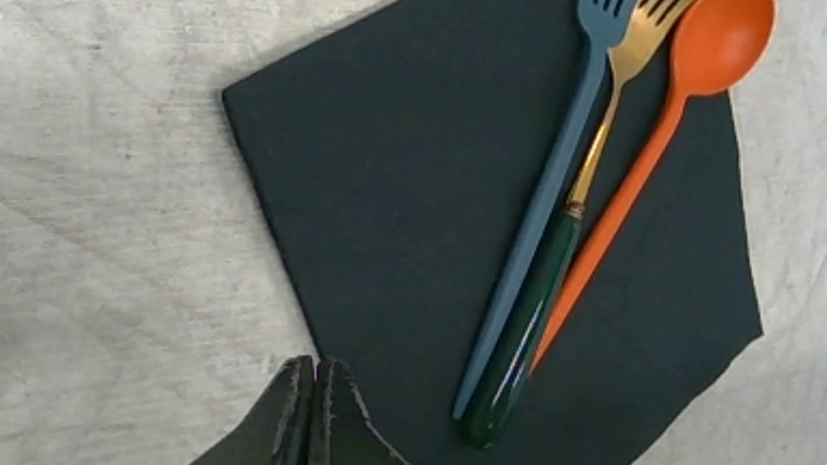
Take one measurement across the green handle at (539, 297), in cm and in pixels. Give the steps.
Actual span ≈ 8.3 cm
Opposite edges: (474, 444), (576, 216)
Span in pixels = √((576 − 474)² + (444 − 216)²) = 250 px
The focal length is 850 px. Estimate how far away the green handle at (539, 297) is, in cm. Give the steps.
Depth = focal length × actual span / span in pixels = 850 × 8.3 / 250 = 28.2 cm
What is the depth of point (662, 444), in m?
0.35
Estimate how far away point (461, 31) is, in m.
0.25
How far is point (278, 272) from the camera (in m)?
0.24
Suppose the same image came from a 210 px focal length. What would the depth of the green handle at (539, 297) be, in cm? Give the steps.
Depth = focal length × actual span / span in pixels = 210 × 8.3 / 250 = 7.0 cm
